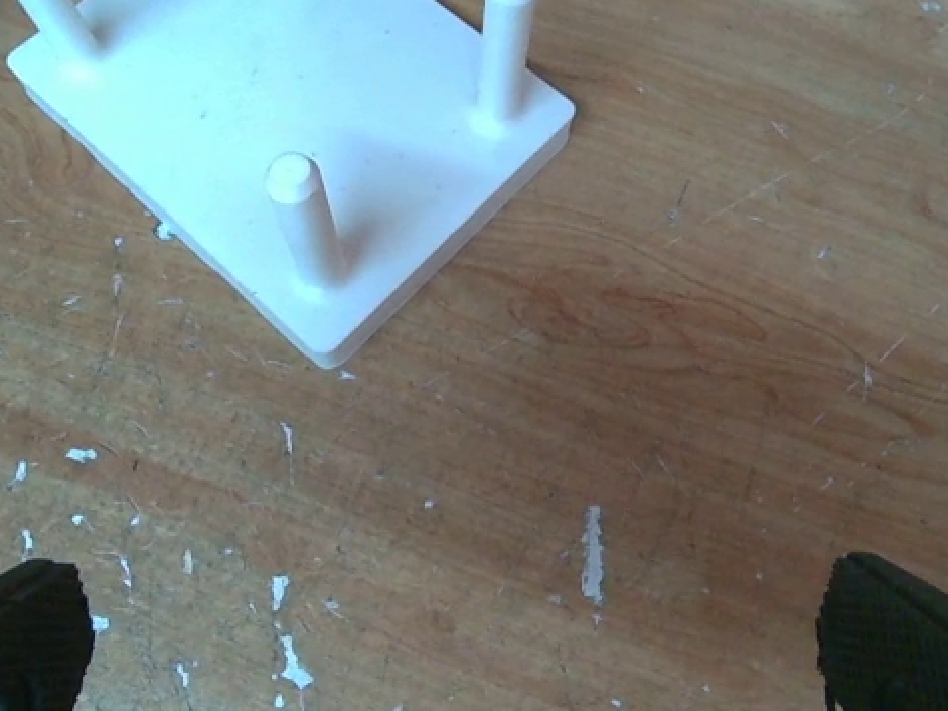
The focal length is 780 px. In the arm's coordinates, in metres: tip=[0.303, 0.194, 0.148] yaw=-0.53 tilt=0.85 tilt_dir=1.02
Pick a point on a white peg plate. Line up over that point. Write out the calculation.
White peg plate: pixel (292, 67)
Going straight down, the gripper lands at: (447, 619)
Gap right in the picture ≈ -0.054 m
Gap up in the picture ≈ 0.175 m
Picture right, in the arm's axes = (cos(yaw), sin(yaw)) = (cos(-0.53), sin(-0.53)) = (0.863, -0.506)
Picture up, in the arm's axes = (-sin(yaw), cos(yaw)) = (0.506, 0.863)
Move = gap right · picture right + gap up · picture up = -0.054 · (0.863, -0.506) + 0.175 · (0.506, 0.863) = (0.042, 0.178) m
Target = tip + move = (0.303, 0.194) + (0.042, 0.178) = (0.345, 0.372) m
Length of the move = √(0.042² + 0.178²) = 0.183 m
Lined up to begin with (within 0.02 m)? 0.183 ≥ 0.02, so no
